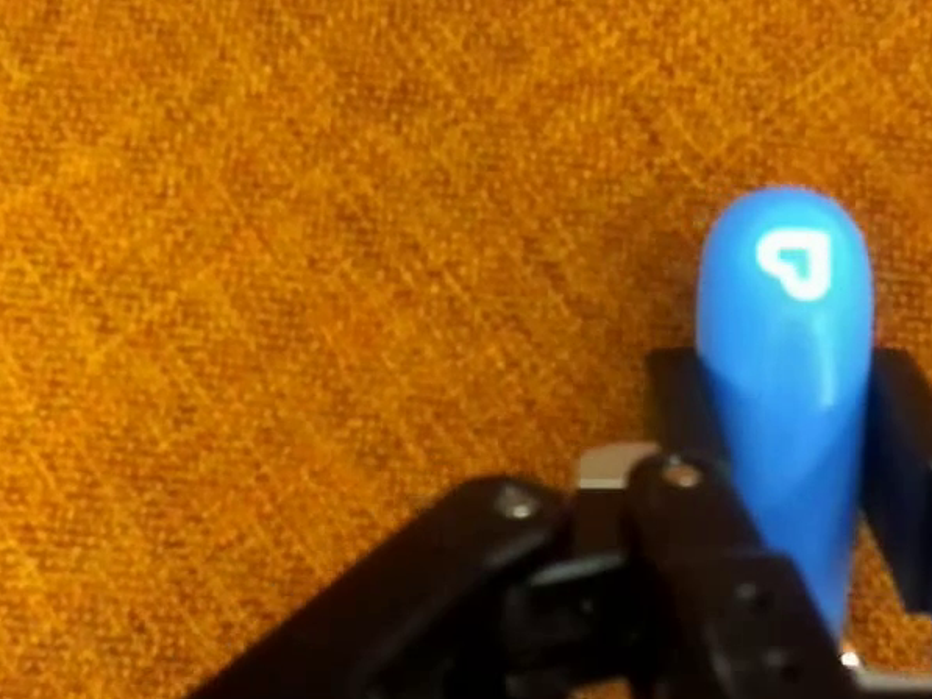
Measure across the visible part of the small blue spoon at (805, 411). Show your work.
Actual span: about 1.9 cm
Opposite edges: (717, 411), (862, 411)
Span in the image = 862 - 717 = 145 px
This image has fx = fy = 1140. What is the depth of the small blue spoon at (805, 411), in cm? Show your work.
Distance from the camera = focal length * actual span / span in the image = 1140 * 1.9 / 145 = 14.9 cm
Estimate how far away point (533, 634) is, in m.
0.118
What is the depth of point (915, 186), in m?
0.178
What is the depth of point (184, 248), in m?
0.179
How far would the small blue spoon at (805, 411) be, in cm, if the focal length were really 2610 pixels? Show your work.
Distance from the camera = focal length * actual span / span in the image = 2610 * 1.9 / 145 = 34.2 cm
